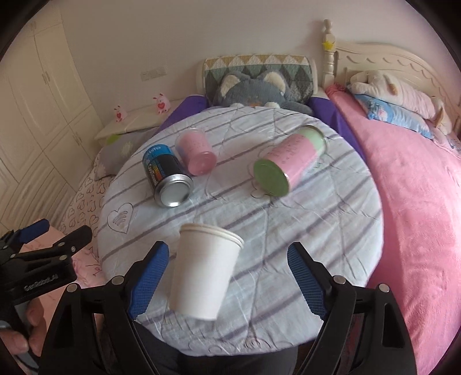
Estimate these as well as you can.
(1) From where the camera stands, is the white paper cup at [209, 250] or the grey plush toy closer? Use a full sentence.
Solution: Comparing how far the white paper cup at [209, 250] and the grey plush toy are from the camera, the nearer is the white paper cup.
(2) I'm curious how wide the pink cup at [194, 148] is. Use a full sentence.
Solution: The pink cup at [194, 148] is roughly 0.054 meters across.
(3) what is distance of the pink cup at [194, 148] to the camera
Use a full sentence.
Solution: From the viewpoint of this photo, the pink cup at [194, 148] is 0.286 meters away.
